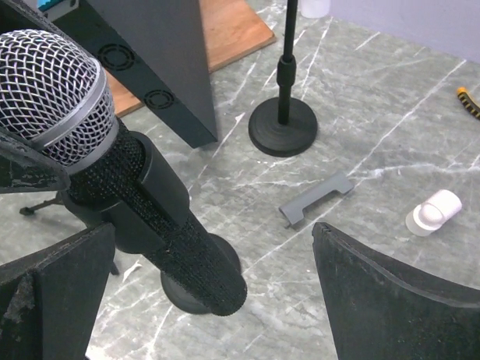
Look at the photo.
Input: How far am I from the microphone at (36, 86), measured at the fingertips?
Output: 0.09 meters away.
